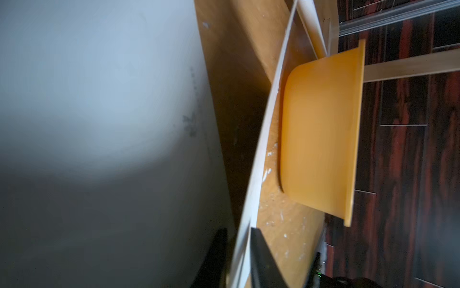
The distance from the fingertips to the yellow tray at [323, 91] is 4.9 inches.
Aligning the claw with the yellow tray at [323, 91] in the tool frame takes 2.9 inches to the right and 2.6 inches up.
